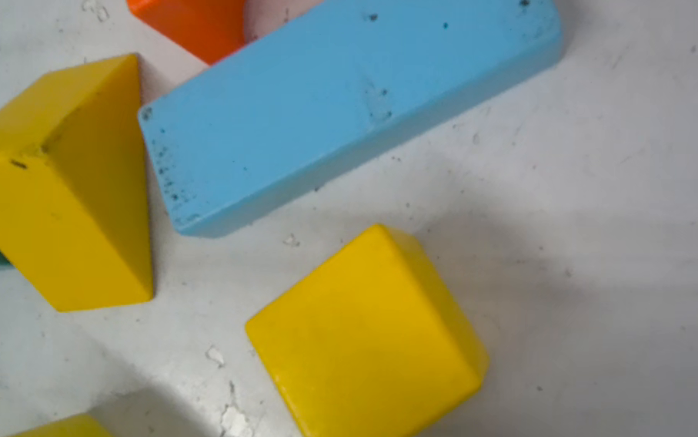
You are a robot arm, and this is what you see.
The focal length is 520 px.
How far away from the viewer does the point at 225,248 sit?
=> Roughly 12.7 centimetres
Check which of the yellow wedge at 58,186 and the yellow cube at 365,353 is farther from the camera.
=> The yellow wedge
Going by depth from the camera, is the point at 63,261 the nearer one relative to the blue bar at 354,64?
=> No
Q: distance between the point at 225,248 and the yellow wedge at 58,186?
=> Roughly 3.5 centimetres
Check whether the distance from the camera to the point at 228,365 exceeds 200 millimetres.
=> No
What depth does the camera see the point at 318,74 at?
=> Roughly 10.6 centimetres
